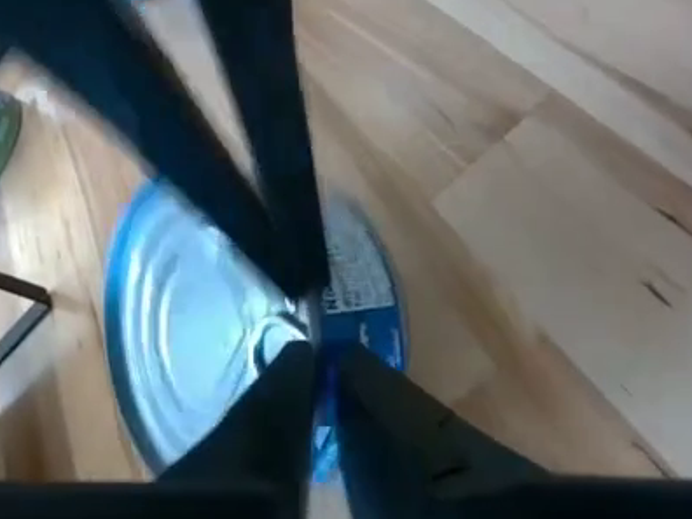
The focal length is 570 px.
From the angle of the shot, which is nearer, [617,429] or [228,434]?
[228,434]

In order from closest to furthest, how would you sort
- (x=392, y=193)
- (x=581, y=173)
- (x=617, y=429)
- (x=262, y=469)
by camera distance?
1. (x=262, y=469)
2. (x=617, y=429)
3. (x=581, y=173)
4. (x=392, y=193)

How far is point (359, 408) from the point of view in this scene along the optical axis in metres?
0.081

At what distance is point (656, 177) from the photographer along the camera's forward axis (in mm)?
136

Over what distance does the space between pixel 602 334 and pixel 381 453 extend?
77 mm

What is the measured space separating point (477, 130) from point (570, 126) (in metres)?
0.024

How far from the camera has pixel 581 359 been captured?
0.428ft

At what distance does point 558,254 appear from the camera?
0.461 ft

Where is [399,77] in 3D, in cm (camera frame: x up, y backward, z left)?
(5.7, -18.3, -1.6)

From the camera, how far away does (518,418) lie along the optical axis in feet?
0.435

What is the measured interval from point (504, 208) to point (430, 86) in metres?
0.048

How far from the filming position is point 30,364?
0.236 meters

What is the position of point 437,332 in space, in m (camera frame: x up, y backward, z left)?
(-0.019, -0.149, -0.023)

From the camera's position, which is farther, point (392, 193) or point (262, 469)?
point (392, 193)

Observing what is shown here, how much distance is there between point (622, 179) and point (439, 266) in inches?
1.83

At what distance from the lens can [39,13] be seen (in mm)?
66

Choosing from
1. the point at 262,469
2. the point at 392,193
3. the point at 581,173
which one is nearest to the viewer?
the point at 262,469

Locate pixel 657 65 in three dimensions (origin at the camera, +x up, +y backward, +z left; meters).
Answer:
(0.046, -0.144, -0.073)

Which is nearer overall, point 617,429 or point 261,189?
point 261,189

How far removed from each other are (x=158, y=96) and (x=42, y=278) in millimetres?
219

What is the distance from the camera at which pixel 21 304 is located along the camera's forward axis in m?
0.255

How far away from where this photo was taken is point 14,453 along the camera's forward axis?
221 millimetres
